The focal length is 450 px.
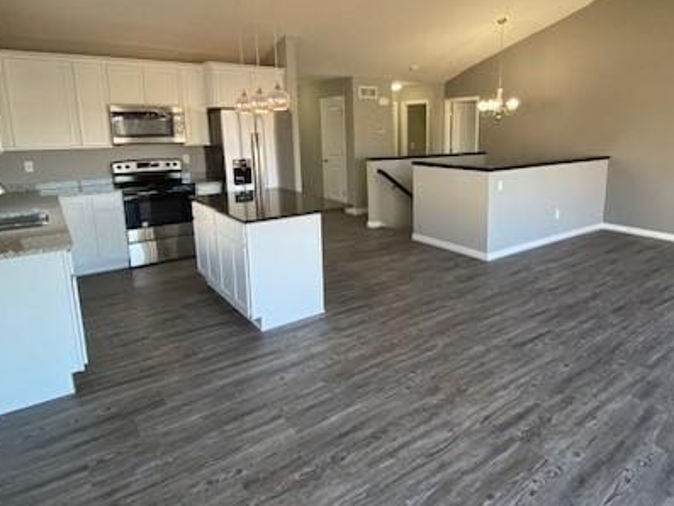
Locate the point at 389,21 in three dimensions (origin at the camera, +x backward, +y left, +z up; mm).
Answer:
(-5652, -721, 3100)

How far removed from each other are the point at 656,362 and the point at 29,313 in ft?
12.8

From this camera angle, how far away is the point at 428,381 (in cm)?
286

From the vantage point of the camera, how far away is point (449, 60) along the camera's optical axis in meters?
7.42

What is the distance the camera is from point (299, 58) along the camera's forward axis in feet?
21.1

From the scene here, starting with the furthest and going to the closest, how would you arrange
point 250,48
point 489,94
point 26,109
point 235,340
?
1. point 489,94
2. point 250,48
3. point 26,109
4. point 235,340

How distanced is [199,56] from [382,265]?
3638 millimetres

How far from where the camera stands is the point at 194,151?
5.99 m

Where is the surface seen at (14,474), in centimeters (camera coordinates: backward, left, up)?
(-241, 150, -102)

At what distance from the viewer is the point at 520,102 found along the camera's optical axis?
23.6 ft

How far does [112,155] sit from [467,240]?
4.37 meters

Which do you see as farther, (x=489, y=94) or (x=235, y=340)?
(x=489, y=94)

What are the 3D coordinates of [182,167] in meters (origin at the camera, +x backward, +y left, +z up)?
(-5.83, 1.91, 1.12)

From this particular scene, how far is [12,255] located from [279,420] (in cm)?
177

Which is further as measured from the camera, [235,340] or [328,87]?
[328,87]

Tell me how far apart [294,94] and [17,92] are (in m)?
2.84

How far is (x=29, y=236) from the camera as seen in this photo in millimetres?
3092

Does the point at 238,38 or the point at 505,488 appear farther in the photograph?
the point at 238,38

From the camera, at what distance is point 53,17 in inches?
180

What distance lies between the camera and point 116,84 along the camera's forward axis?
5.10m

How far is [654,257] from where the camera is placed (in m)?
4.97

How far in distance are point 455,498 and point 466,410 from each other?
630mm

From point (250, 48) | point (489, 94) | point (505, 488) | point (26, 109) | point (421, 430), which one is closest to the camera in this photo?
point (505, 488)
